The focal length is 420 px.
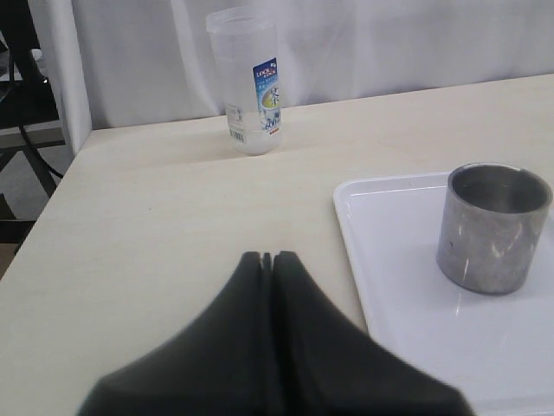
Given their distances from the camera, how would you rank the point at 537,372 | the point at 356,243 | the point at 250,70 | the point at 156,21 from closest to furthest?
the point at 537,372 → the point at 356,243 → the point at 250,70 → the point at 156,21

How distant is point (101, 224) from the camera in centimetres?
46.7

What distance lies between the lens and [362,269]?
376 mm

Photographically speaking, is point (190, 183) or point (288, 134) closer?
point (190, 183)

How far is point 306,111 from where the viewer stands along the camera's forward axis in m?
0.663

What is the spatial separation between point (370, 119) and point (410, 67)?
126 mm

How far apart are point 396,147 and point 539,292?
0.821ft

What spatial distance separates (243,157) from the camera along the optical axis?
0.562 meters

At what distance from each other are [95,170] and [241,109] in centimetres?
21.3

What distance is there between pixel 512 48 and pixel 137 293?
65.1cm

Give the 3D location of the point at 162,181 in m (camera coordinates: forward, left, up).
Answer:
(0.532, 0.141, 0.009)

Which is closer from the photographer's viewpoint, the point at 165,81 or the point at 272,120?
the point at 272,120

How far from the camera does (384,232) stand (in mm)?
415

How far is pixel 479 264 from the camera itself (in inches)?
13.20

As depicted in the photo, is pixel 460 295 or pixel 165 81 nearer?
pixel 460 295

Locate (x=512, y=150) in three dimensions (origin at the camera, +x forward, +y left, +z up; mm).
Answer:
(515, -283, 46)

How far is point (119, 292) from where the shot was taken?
0.382 meters

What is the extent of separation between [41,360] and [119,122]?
1.396 feet

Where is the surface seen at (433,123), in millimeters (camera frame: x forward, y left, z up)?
(590, -217, 90)

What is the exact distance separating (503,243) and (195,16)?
485 mm

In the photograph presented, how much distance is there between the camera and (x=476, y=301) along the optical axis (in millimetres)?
340

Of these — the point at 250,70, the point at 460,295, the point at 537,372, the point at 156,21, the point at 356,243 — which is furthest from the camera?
the point at 156,21

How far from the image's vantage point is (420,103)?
25.54 inches
